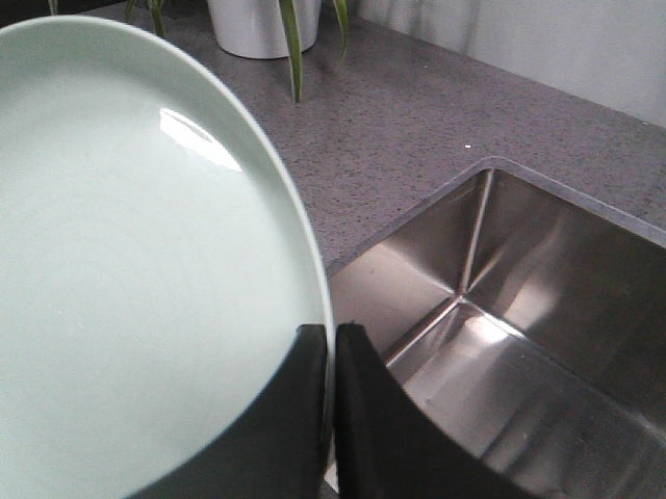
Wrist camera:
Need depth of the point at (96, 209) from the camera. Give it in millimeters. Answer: 160 millimeters
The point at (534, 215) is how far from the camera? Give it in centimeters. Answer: 51.1 centimeters
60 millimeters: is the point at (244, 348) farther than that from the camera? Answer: Yes
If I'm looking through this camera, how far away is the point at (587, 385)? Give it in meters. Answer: 0.543 meters
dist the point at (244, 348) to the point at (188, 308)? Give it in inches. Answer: 0.8 inches
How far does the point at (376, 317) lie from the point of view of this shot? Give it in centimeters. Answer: 50.1 centimeters
